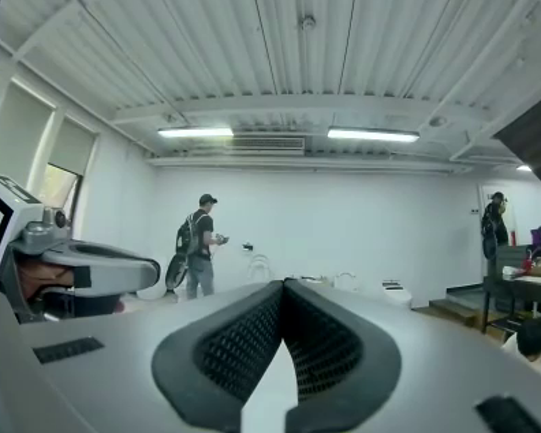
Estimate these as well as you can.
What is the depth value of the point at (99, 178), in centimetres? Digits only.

280.4

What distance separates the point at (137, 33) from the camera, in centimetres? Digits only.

126.9

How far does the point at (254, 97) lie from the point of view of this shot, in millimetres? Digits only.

2137

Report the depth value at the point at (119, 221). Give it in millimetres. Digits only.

3300

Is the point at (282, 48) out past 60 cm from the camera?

Yes

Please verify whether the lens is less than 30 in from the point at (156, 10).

No

